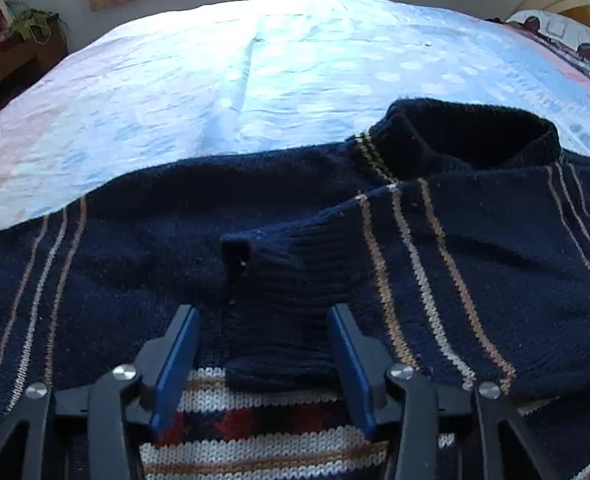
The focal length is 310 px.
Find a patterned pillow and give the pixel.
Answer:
(576, 44)

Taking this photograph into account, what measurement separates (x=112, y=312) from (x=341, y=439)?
0.115 metres

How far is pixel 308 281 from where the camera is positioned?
130mm

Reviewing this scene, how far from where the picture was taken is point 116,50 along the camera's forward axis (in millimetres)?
518

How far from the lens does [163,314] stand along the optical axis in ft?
0.417

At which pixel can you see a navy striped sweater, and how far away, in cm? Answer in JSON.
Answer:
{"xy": [116, 253], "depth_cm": 15.1}

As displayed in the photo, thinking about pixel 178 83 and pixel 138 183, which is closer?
pixel 138 183

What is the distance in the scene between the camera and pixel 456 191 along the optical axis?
155mm

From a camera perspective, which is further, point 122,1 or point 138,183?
point 122,1

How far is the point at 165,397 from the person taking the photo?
72 millimetres

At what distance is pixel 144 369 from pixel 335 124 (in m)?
0.224

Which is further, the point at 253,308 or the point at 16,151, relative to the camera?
the point at 16,151

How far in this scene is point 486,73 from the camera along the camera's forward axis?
1.181 feet

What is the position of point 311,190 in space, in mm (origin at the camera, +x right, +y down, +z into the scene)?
(9, -27, 173)

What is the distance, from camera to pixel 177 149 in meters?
0.224

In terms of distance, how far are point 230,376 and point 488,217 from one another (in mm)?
151

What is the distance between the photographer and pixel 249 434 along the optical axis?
0.096 m

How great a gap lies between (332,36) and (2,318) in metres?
0.549

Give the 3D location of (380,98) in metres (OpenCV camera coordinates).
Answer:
(0.086, -0.137, 0.276)

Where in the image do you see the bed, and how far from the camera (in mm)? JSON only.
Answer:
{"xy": [270, 79], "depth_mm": 310}
